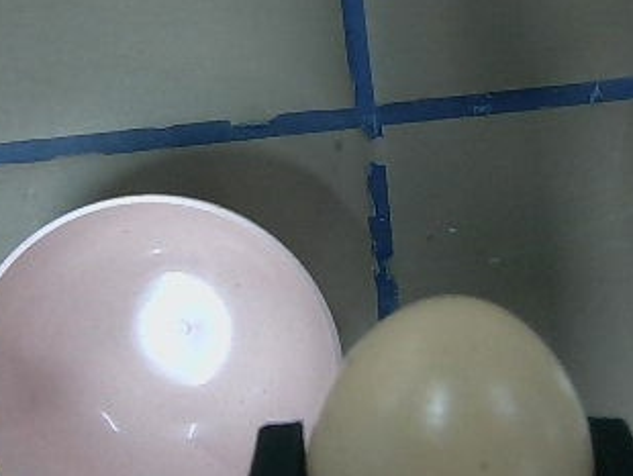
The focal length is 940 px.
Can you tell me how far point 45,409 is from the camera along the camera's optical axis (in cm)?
42.7

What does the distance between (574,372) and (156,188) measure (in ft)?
0.700

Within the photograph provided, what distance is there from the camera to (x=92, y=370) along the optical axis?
1.446 feet

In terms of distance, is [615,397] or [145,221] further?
[615,397]

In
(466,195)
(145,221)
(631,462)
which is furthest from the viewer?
(466,195)

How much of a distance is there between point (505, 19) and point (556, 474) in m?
0.307

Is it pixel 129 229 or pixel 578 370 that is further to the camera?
pixel 578 370

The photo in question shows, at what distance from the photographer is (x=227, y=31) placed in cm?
41.7

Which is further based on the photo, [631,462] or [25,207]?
[25,207]

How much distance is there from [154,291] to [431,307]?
292 millimetres

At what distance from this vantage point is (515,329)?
15.5 cm

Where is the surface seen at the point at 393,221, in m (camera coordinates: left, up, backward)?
(-0.035, 0.008, -0.435)

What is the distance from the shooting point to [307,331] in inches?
16.28

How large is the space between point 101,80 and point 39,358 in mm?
124

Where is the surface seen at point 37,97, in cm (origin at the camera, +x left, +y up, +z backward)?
(12.4, 6.3, -42.5)

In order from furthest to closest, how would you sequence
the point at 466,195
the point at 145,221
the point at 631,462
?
the point at 466,195
the point at 145,221
the point at 631,462

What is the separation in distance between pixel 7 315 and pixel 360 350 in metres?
0.274

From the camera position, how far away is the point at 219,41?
0.418 m

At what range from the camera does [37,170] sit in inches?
17.03

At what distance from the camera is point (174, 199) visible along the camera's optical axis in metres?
0.367

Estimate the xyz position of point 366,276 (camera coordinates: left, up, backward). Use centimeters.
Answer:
(-2.3, -1.8, -44.1)

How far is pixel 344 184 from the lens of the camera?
1.415ft

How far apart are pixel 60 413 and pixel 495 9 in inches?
10.34
